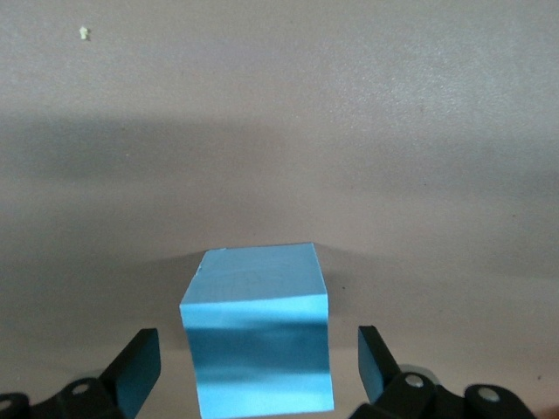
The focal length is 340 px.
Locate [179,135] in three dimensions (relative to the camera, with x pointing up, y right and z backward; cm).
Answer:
(3.9, -5.3, -17.4)

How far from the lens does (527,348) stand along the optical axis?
21.4 cm

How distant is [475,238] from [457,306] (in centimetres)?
4.4

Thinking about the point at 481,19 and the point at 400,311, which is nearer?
the point at 481,19

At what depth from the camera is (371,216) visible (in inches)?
7.39

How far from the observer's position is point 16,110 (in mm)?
169

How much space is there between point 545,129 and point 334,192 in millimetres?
116

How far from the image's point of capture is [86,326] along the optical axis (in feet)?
0.663

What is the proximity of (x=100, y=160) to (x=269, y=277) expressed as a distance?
4.28 inches

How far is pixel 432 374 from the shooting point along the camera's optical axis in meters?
0.215

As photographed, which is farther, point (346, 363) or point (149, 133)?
point (346, 363)

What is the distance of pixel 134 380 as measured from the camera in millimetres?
124

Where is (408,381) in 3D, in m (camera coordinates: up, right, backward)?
(-0.053, 0.039, -0.104)

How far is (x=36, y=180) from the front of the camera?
17.8 centimetres

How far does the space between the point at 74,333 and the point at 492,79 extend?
27.4 cm

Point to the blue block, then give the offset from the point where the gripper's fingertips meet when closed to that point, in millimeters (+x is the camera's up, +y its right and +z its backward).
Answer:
(258, 336), offset (10, 2, 30)

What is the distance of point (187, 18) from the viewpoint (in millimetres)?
160
